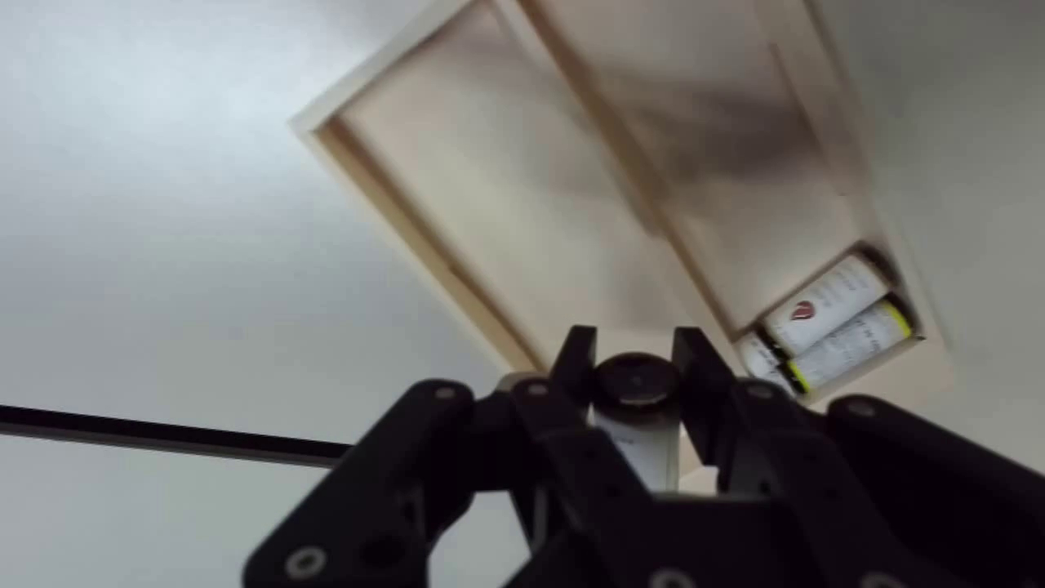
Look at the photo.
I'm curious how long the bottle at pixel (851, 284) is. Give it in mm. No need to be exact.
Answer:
79 mm
